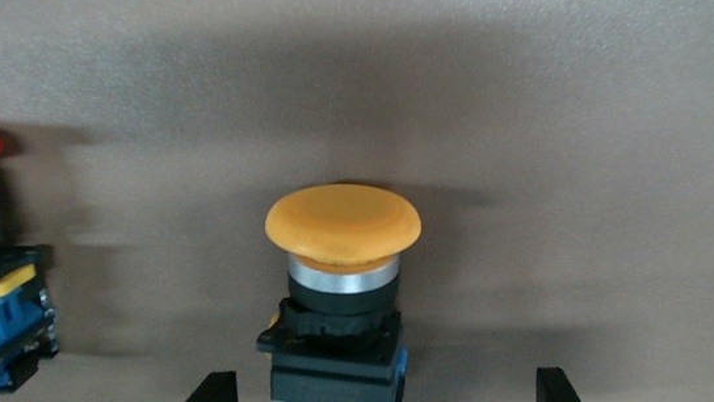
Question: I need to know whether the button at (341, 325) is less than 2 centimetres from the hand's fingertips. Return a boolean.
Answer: false

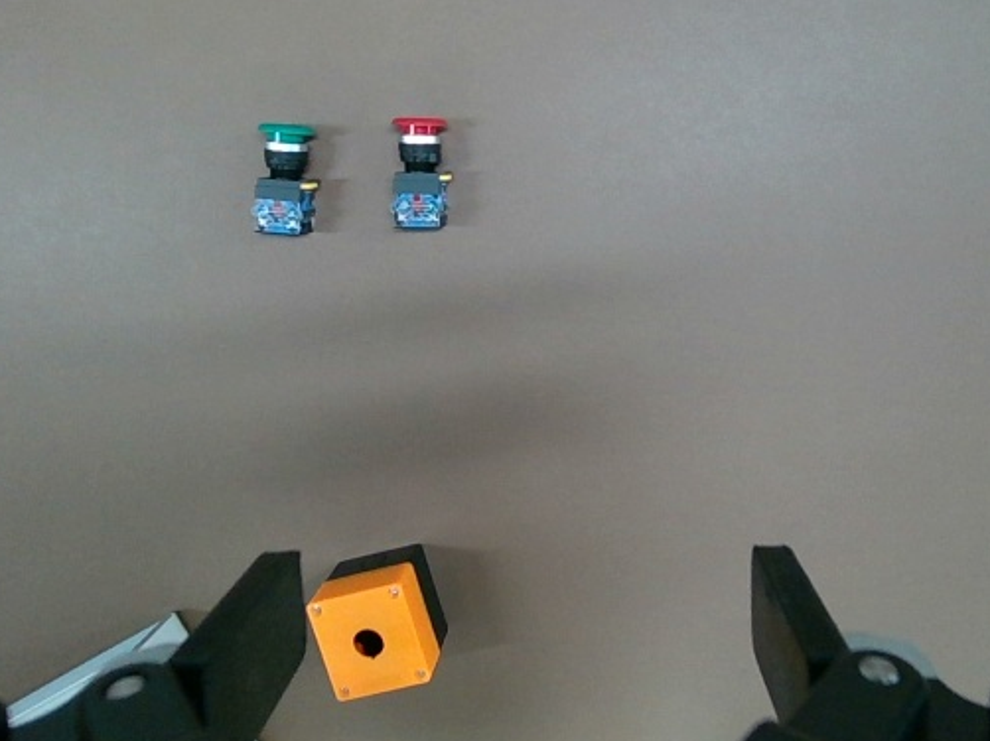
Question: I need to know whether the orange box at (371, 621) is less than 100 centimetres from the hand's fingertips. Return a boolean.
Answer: true

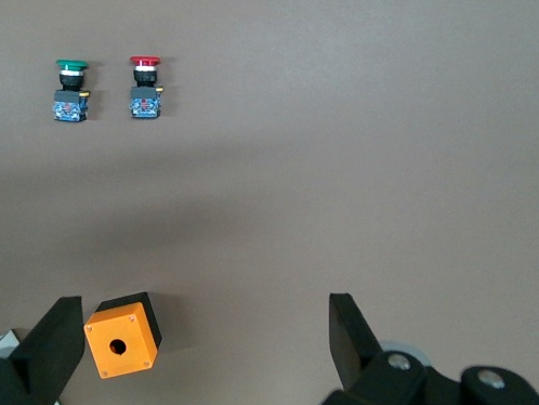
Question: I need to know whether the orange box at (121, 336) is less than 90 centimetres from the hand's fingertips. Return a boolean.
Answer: true

